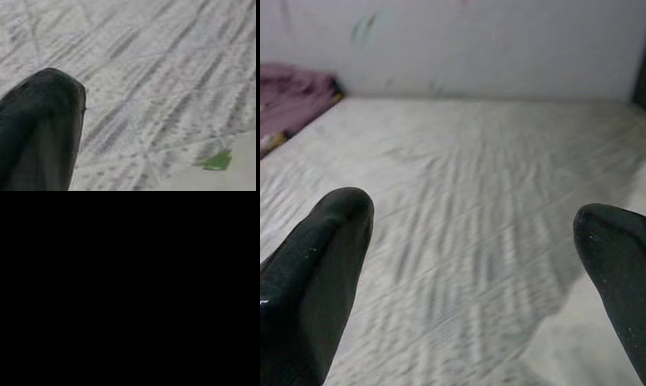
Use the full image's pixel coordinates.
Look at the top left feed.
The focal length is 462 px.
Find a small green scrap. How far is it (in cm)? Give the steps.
Position in the image: (217, 159)
Edges: (206, 169), (231, 155)
Apparent size = √((231 - 206)² + (169 - 155)²) = 29 px
True size ≈ 2.7 cm
Distance = focal length × true size / apparent size = 462 × 2.7 / 29 = 43.0 cm
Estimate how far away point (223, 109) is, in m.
0.66
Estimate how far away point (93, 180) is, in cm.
54.7
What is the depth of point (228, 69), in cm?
72.8
